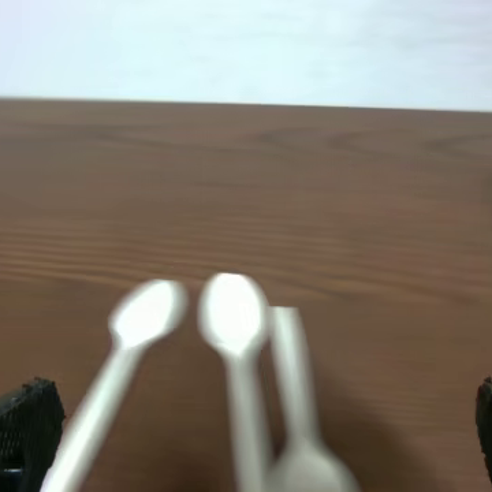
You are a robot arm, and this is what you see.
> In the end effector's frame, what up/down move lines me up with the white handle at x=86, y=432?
12.9 cm down
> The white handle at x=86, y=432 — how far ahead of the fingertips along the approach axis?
10.4 cm
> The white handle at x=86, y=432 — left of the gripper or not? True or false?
true
